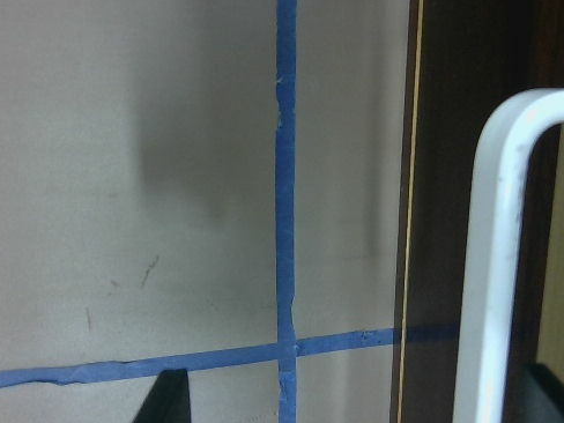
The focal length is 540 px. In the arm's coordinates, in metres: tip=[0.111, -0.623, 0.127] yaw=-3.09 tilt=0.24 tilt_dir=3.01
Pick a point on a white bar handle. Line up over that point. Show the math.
White bar handle: pixel (490, 289)
Spot straight below the gripper: (275, 258)
Gap right in the picture: about 0.043 m
Gap up in the picture: about 0.025 m, ignoring height (the point only appears below the landing spot because of the viewpoint)
Picture right, in the arm's axes = (cos(yaw), sin(yaw)) = (cos(-3.09), sin(-3.09)) = (-0.999, -0.052)
Picture up, in the arm's axes = (-sin(yaw), cos(yaw)) = (0.052, -0.999)
Move = gap right * picture right + gap up * picture up = 0.043 * (-0.999, -0.052) + 0.025 * (0.052, -0.999) = (-0.042, -0.027) m
Target = tip + move = (0.111, -0.623) + (-0.042, -0.027) = (0.069, -0.650) m
Distance to move = sqrt((-0.042)^2 + (-0.027)^2) = 0.050 m
Lined up already (within 0.02 m)? 0.050 >= 0.02, so no
